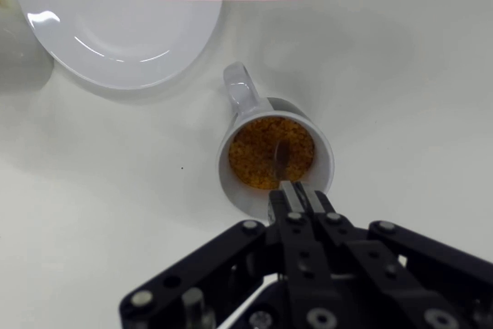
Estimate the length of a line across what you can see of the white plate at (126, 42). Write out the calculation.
Physical size ≈ 15.5 cm
Edge pixels: (43, 44), (205, 44)
Size in the image = 205 − 43 = 162 px
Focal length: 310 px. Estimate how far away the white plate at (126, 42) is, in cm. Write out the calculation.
Distance from the camera = focal length × physical size ÷ size in the image = 310 × 15.5 ÷ 162 = 29.7 cm
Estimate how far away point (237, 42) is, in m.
0.301
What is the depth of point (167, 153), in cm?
34.2
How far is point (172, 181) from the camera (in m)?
0.352
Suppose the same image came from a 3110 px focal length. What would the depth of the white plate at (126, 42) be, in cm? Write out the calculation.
Distance from the camera = focal length × physical size ÷ size in the image = 3110 × 15.5 ÷ 162 = 297.6 cm
